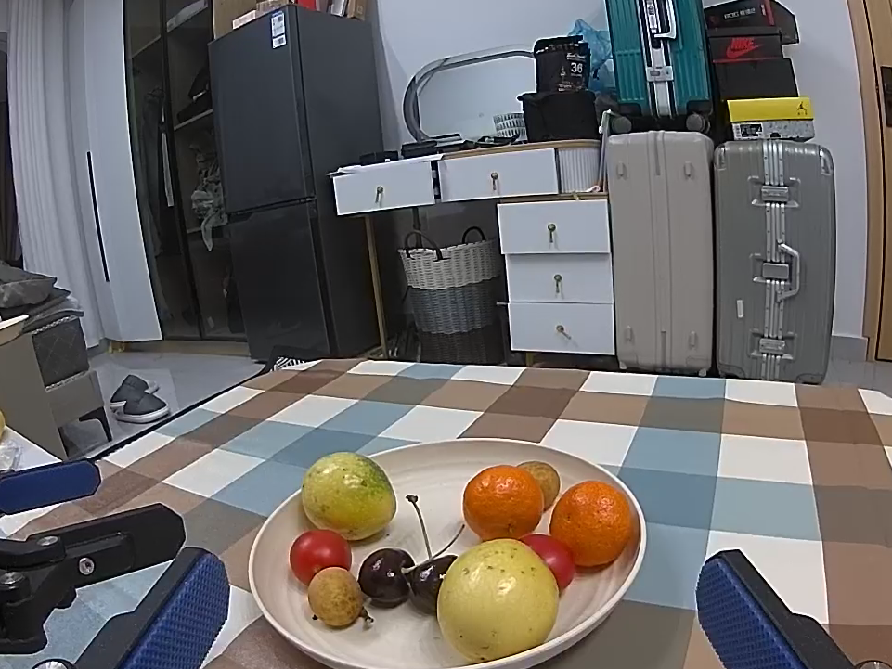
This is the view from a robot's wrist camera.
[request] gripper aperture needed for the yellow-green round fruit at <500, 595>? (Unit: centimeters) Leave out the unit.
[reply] 4.6
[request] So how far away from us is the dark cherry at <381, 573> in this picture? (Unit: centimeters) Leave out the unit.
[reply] 24.3
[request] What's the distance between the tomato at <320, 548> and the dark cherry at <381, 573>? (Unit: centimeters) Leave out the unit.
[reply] 3.5
